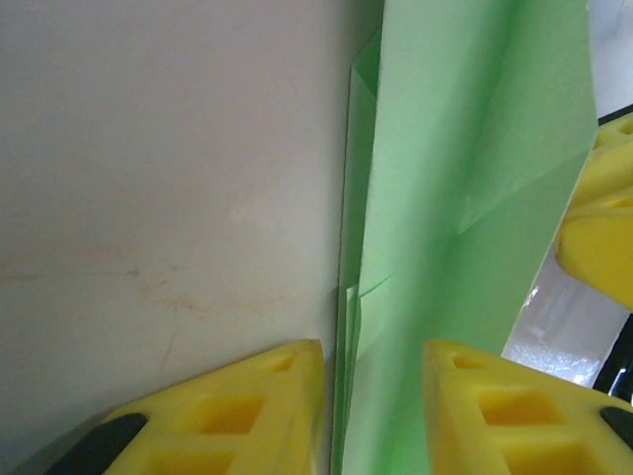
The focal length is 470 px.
Operator: The paper near (x=459, y=142): still ahead of the fingertips after they advance 70 millimetres in the direction they face? Yes or no?
Robot: no
Operator: How far across, left or right, is the paper near (x=459, y=142) from the jaws? Tell me briefly.
Robot: My estimate is 20 millimetres to the right.
Operator: which way in the cam pic up or down so the jaws face the paper near (x=459, y=142)
Tell me briefly.
Robot: In the picture, up.
